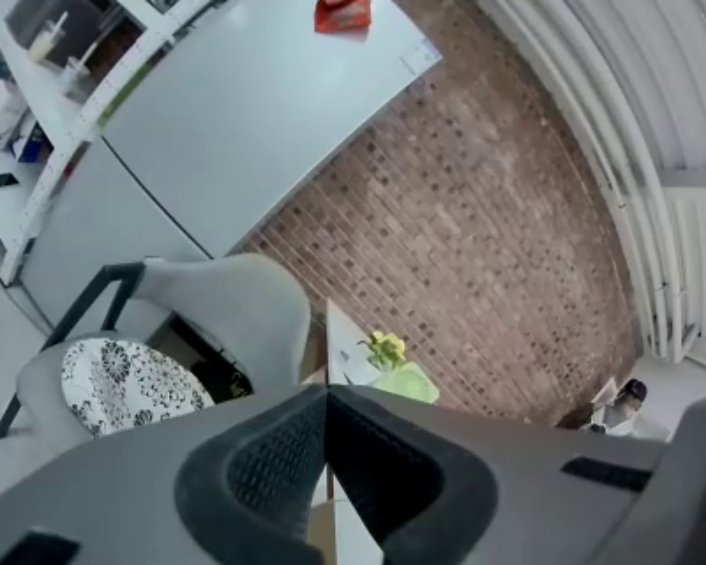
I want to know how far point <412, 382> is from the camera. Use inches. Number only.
30.7
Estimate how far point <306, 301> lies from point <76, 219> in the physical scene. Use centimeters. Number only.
75.5
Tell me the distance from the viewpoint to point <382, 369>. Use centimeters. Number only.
69.7
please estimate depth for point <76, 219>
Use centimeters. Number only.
54.4
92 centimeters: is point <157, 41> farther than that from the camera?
No
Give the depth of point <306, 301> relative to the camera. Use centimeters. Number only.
74.5
